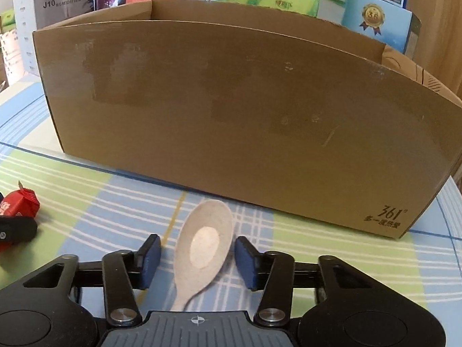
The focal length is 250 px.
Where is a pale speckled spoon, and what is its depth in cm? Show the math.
Position in the image: (202, 246)
Opposite edges: (175, 248), (222, 264)
Apparent size = sqrt((222 - 175)^2 + (264 - 248)^2) = 50 px
True size ≈ 3.2 cm
Distance = focal length * true size / apparent size = 250 * 3.2 / 50 = 16.0 cm
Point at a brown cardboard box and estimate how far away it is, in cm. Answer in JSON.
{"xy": [281, 119], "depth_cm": 13.9}
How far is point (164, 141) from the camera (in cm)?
18.0
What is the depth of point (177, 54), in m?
0.130
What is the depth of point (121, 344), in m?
0.046
